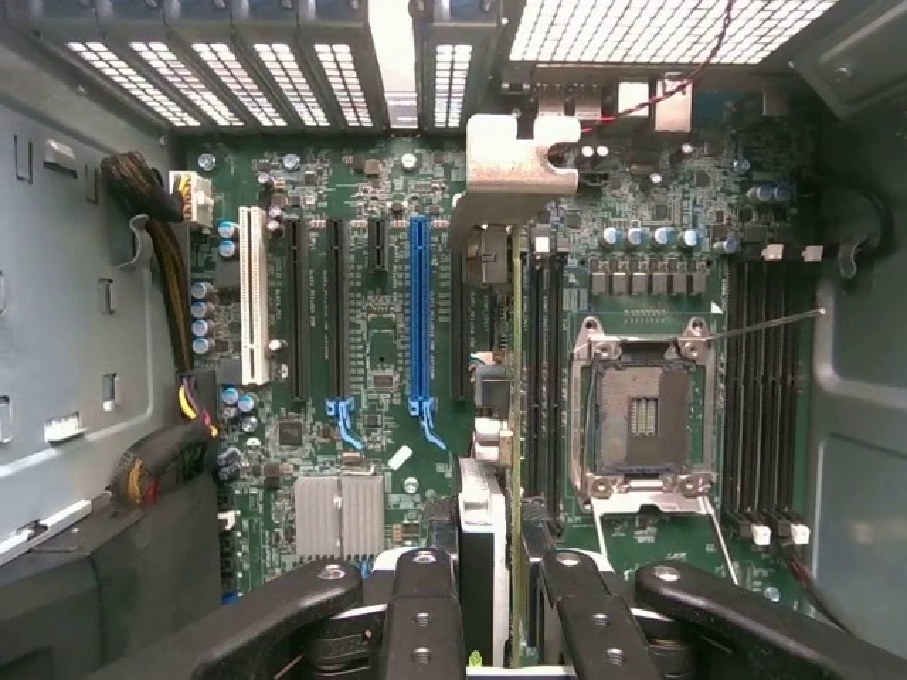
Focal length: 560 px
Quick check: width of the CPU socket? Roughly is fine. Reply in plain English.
Just about 77 millimeters.
